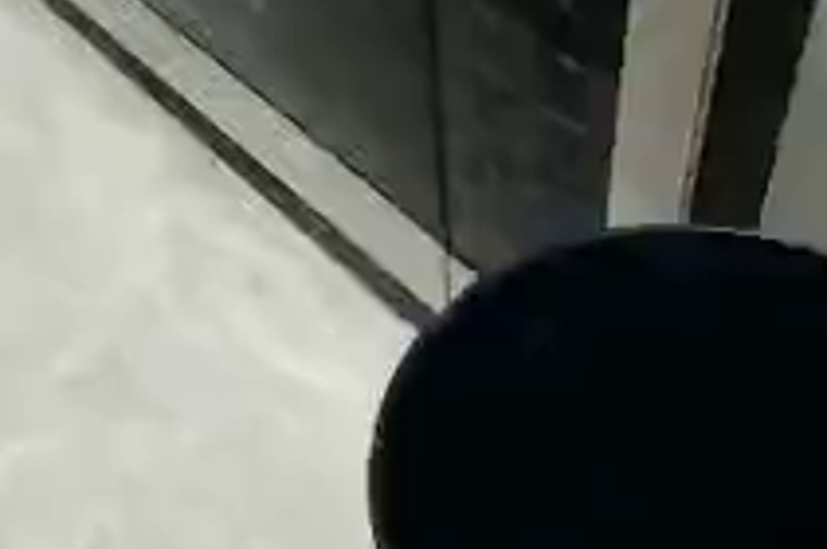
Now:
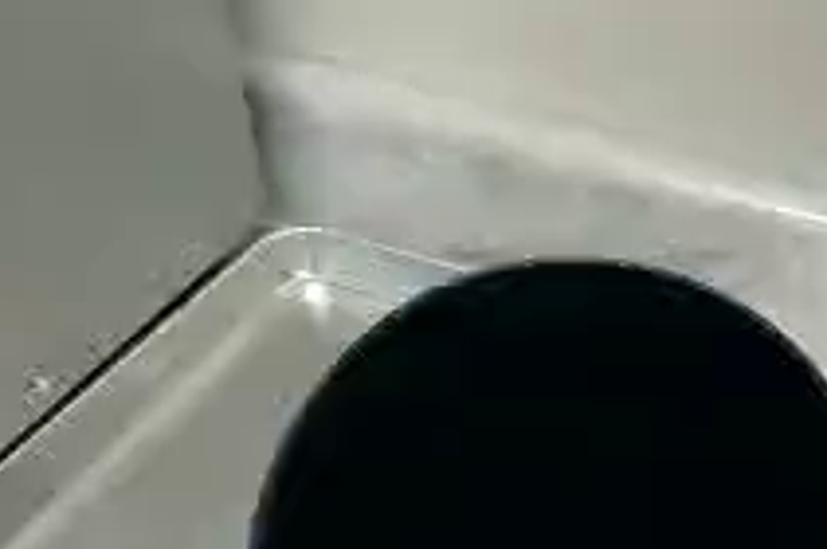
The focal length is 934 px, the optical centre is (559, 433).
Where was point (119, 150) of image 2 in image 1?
out of view
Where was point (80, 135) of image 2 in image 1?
out of view
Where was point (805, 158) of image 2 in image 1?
out of view
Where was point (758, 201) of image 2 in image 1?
out of view
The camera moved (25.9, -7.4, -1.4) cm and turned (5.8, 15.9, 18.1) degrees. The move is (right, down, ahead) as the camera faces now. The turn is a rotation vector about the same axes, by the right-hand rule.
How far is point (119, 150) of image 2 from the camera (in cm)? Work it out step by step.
Same point in image 1: out of view, so can't triangulate
Depth by eye ≈ 41.0 cm
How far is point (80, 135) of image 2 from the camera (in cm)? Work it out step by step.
Same point in image 1: out of view, so can't triangulate
Depth by eye ≈ 38.8 cm
